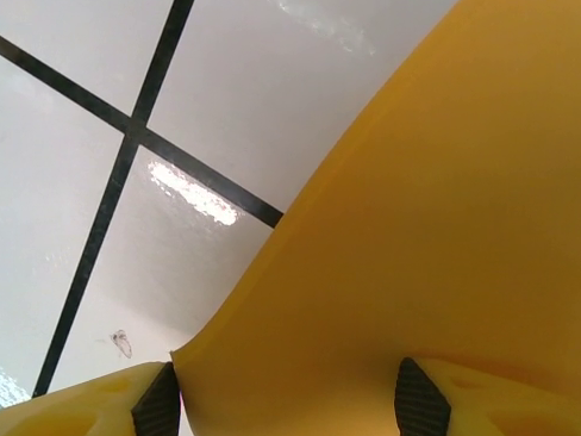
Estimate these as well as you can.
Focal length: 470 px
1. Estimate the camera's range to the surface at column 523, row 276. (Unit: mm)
82 mm
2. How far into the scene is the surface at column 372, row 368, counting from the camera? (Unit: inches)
3.7 in
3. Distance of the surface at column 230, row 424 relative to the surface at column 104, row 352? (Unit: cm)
3.8 cm
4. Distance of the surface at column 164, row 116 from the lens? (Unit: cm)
9.3 cm
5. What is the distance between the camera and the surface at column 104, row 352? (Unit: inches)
4.6 in
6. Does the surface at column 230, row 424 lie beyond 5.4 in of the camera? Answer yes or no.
No
